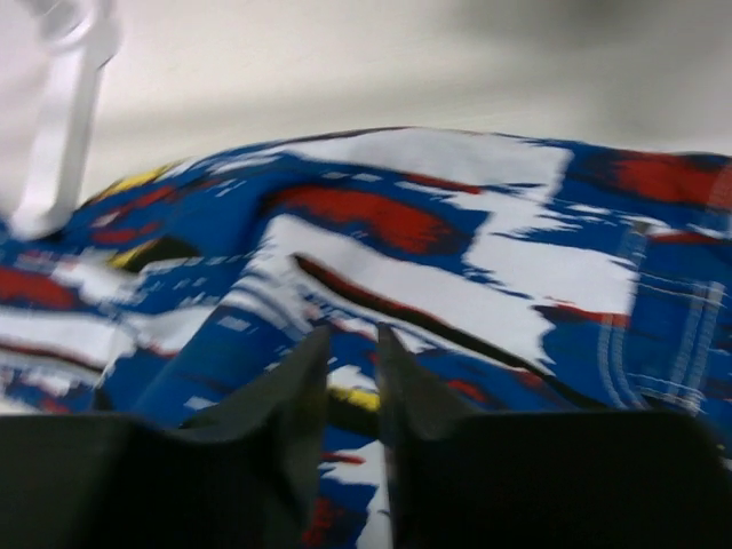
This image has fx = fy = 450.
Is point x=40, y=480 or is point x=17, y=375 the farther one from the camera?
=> point x=17, y=375
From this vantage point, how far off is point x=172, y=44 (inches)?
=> ~14.5 inches
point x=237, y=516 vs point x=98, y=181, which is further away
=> point x=98, y=181
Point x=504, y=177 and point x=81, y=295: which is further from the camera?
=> point x=81, y=295
